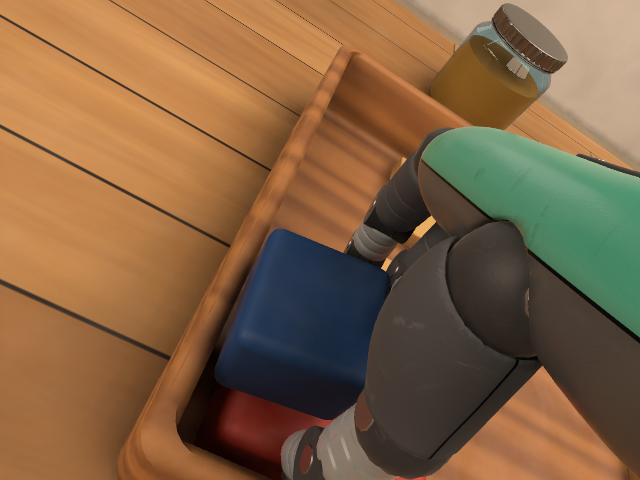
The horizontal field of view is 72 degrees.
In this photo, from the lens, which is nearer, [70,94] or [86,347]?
[86,347]

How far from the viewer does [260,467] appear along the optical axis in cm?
20.1

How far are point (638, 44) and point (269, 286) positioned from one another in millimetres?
3180

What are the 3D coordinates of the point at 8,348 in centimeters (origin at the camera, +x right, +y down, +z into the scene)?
(-15.5, 5.4, 21.9)

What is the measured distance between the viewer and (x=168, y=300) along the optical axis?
27.0cm

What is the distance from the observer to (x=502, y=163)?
4.26 inches

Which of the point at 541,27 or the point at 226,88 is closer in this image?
the point at 226,88

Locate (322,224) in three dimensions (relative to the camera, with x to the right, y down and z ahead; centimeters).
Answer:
(0.2, -1.2, 34.7)

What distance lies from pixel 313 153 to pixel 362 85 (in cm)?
8.1

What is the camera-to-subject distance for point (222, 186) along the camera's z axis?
339 millimetres

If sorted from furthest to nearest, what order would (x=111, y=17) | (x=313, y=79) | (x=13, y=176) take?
(x=313, y=79), (x=111, y=17), (x=13, y=176)

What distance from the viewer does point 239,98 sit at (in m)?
0.405

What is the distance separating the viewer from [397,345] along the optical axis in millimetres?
106

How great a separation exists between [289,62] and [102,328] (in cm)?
34.5

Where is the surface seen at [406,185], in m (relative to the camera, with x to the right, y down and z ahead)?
(0.033, -0.021, 0.170)

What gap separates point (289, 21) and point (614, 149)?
10.407 feet

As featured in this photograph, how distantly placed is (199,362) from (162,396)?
0.062 feet

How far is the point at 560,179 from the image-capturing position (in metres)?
0.091

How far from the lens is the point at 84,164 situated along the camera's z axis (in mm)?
294

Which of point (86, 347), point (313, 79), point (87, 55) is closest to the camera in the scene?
point (86, 347)

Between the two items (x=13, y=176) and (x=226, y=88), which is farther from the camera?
(x=226, y=88)

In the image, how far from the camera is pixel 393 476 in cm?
13.4

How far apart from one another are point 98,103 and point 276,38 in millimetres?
234
